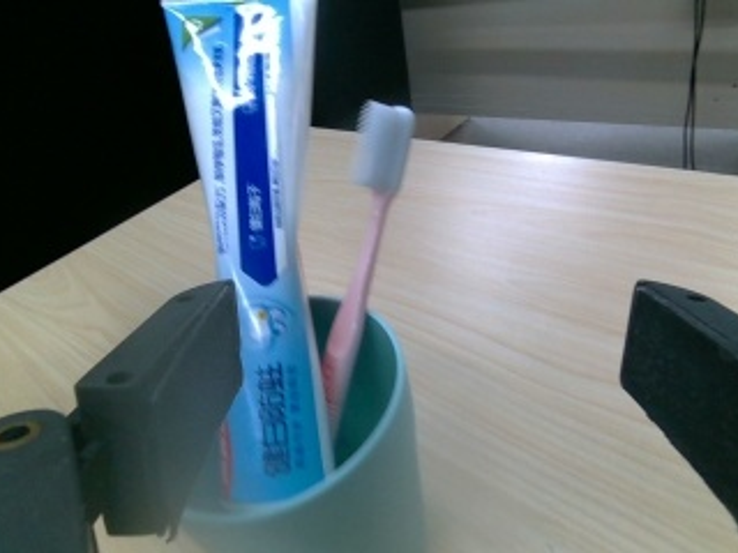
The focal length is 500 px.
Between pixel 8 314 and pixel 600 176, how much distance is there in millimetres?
507

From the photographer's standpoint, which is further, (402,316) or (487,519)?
(402,316)

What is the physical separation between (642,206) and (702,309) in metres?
0.314

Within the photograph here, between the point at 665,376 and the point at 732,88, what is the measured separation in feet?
4.553

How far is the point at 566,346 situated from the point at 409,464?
0.504ft

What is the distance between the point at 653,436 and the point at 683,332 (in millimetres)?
172

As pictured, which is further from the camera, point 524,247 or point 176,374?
point 524,247

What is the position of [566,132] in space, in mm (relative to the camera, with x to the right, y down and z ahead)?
(573, -419, 1431)

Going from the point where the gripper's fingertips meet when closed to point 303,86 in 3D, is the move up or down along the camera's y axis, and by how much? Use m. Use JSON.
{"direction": "up", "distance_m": 0.065}

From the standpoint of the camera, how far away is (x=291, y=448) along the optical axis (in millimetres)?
148

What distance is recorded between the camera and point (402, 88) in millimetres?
1552

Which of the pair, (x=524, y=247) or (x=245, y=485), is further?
(x=524, y=247)

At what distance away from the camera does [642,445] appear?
216 mm

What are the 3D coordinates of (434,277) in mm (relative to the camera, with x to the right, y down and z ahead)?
(45, 1, 342)

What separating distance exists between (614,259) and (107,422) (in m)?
0.318

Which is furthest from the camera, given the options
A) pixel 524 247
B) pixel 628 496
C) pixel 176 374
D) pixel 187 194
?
pixel 187 194

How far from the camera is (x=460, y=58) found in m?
1.476

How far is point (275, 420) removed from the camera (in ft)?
0.484

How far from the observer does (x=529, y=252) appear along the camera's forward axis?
0.342 meters

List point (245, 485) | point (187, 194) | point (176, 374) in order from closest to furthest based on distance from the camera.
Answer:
point (176, 374) < point (245, 485) < point (187, 194)

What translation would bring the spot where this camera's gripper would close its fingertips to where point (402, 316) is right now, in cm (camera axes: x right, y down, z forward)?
(0.9, 1.9, 20.7)

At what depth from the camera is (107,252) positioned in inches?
19.09

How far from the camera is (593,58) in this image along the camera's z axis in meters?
1.252

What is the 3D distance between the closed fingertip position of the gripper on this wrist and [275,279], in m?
0.055

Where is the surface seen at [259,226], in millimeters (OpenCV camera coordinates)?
(-32, -15, 149)

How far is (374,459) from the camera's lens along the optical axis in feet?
0.426

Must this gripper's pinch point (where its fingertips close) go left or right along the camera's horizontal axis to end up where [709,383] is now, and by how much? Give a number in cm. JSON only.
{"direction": "right", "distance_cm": 3.8}
